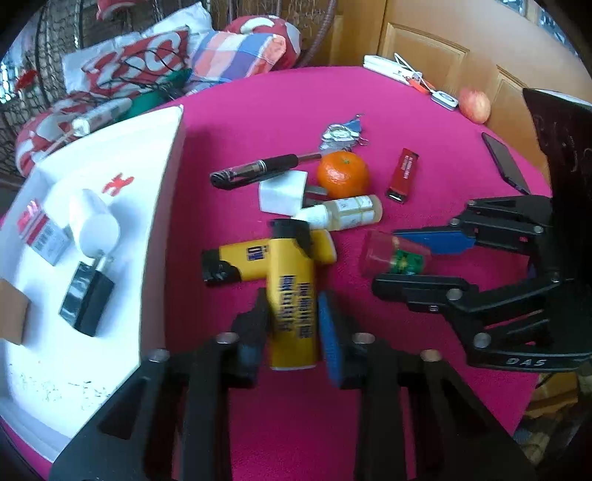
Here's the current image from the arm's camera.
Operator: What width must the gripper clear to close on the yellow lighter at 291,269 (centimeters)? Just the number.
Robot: 2.3
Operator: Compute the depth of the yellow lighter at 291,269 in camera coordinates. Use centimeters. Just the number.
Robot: 11.3
